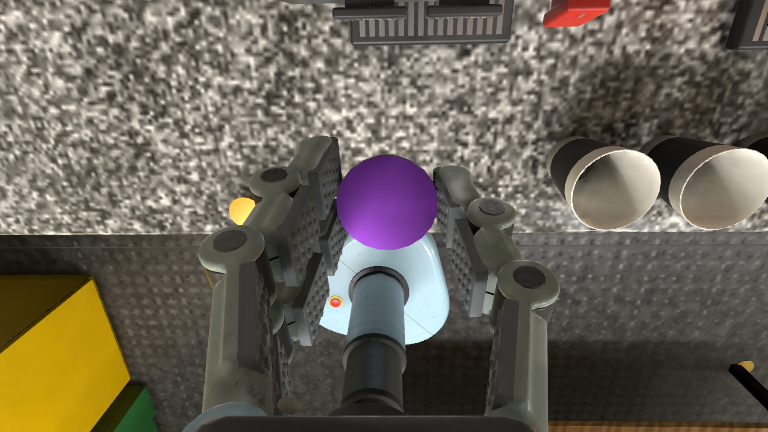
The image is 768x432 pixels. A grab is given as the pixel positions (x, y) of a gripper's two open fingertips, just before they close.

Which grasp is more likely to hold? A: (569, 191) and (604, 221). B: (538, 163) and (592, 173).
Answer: B

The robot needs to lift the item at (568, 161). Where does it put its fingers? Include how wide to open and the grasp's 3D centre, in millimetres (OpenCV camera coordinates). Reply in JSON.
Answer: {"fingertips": [[542, 195], [609, 127]], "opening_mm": 82, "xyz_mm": [178, -50, 369]}

